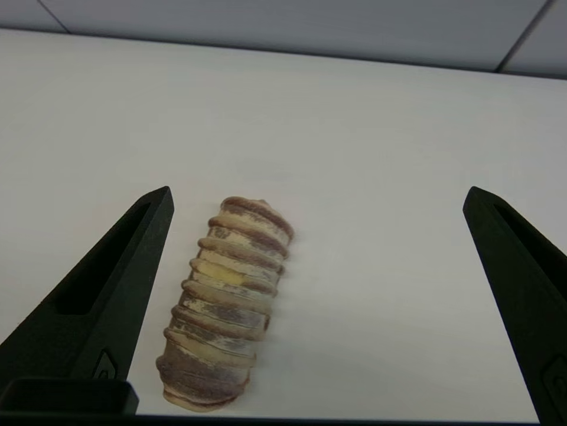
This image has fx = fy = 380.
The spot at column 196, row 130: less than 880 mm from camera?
yes

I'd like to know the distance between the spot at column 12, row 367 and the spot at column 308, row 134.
roughly 306 mm

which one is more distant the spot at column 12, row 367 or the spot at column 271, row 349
the spot at column 271, row 349

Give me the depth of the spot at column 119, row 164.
roughly 355 mm

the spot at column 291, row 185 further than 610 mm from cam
no

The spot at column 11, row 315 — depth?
roughly 323 mm

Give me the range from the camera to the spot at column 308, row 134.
roughly 347 mm

